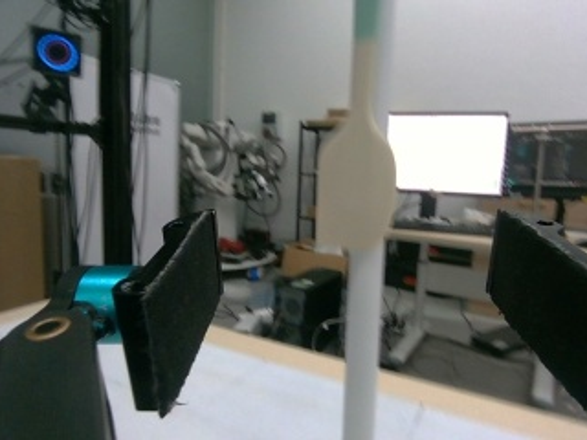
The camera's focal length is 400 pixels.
> what depth is the spot at pixel (169, 191) at
A) 4.4 m B) 2.6 m
B
> The spot at pixel (211, 332) is how far from the spot at pixel (415, 44)?
A) 2.9 m B) 4.1 m
A
> Say the depth of the spot at pixel (281, 334).
A) 1.8 m B) 3.1 m
A
> If I'm looking through this camera, how far away is the spot at pixel (167, 171)?
A) 2.5 m B) 5.1 m
A
